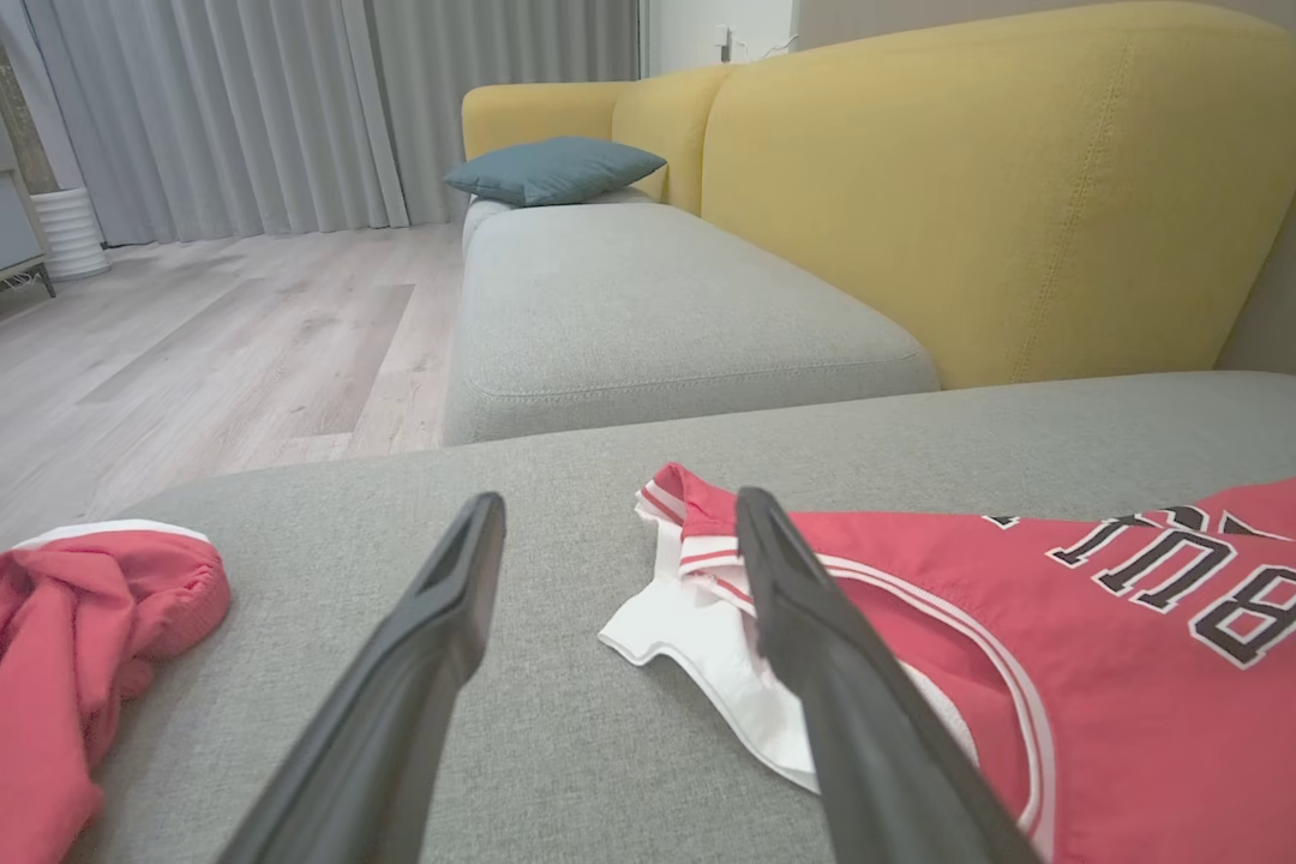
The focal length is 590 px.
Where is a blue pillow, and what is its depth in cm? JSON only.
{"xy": [565, 169], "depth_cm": 156.4}
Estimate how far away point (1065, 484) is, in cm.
33.7
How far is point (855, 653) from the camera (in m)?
0.071
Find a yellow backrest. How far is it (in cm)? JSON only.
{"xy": [1019, 172], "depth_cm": 58.6}
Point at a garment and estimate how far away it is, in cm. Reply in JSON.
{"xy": [1147, 646], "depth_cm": 21.3}
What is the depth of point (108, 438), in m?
1.231
